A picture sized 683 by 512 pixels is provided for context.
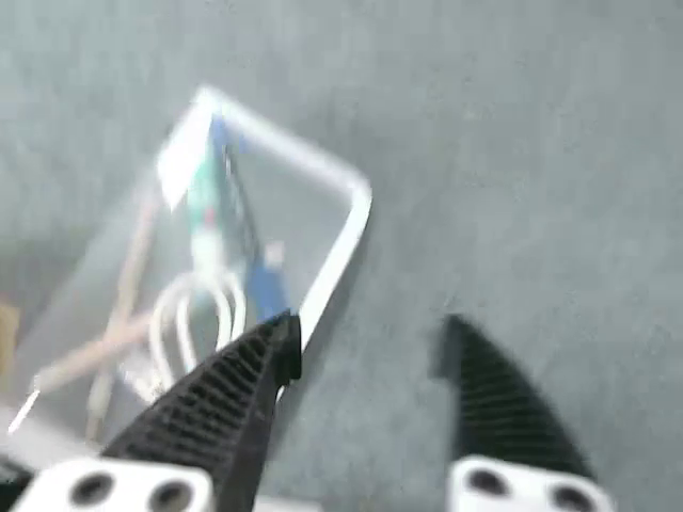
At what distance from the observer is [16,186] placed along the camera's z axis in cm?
25.9

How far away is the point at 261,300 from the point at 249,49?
149 millimetres

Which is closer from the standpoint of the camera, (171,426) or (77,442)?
(171,426)

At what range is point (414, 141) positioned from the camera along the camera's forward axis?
0.925 ft

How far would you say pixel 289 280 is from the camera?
10.21 inches

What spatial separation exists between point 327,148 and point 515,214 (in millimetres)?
114

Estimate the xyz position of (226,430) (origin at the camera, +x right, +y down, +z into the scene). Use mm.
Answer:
(-20, 33, 90)

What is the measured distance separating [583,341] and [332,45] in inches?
8.70

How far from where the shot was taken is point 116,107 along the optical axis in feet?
0.897

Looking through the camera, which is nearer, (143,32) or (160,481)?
(160,481)

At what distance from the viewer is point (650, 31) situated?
0.316m

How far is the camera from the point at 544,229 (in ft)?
0.901

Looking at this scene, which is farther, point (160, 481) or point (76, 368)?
point (76, 368)

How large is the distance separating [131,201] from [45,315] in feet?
0.236

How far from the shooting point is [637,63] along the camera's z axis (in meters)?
0.309

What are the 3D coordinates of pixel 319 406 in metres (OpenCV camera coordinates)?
(-0.008, 0.078, 0.242)

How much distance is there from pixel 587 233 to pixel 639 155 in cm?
6.4

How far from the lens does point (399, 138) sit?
28.2 cm

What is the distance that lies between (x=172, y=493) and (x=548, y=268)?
244mm

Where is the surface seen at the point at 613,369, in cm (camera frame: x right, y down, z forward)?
(14.7, 6.3, 25.8)

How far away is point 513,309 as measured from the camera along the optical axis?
10.33 inches
